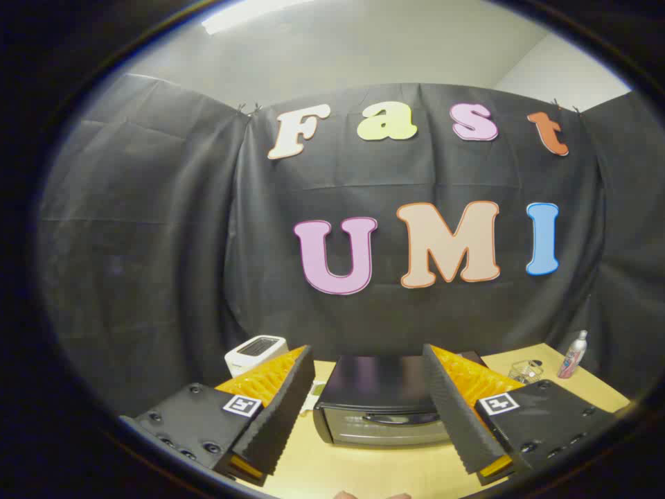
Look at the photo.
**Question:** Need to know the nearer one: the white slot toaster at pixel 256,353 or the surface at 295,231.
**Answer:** the white slot toaster at pixel 256,353

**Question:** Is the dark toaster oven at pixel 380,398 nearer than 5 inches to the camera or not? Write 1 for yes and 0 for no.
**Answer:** 0

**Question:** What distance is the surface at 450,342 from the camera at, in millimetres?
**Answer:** about 666 millimetres

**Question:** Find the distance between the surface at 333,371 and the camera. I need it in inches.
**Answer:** about 16.8 inches

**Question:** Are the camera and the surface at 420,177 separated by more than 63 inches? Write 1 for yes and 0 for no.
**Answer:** 0

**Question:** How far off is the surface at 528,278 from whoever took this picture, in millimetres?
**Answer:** about 588 millimetres

